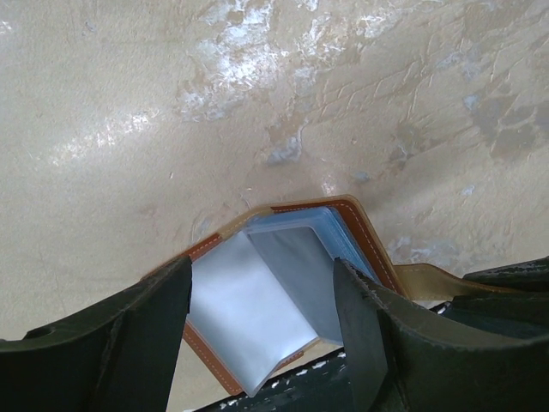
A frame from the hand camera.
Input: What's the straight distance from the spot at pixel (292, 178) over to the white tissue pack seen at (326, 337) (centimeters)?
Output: I don't see a white tissue pack.
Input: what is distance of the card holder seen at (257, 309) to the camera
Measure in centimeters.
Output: 20.6 centimetres
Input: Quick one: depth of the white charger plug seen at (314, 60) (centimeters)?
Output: I can't tell, because I don't see any white charger plug.
